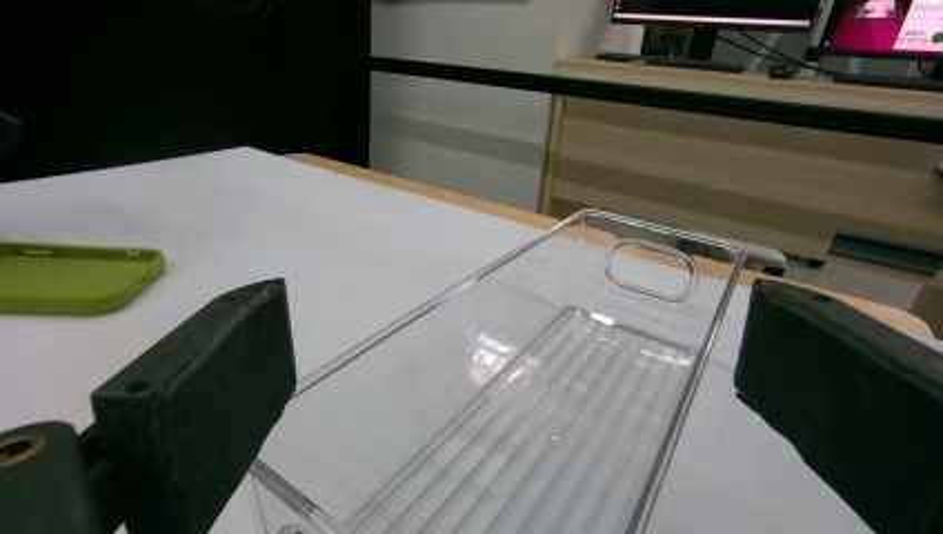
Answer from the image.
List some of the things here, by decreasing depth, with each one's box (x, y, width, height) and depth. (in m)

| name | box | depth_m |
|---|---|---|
| black keyboard | [596, 51, 149, 22] | 1.516 |
| black keyboard | [832, 73, 111, 18] | 1.232 |
| green phone case | [0, 243, 165, 73] | 0.325 |
| clear plastic tray | [251, 211, 494, 323] | 0.258 |

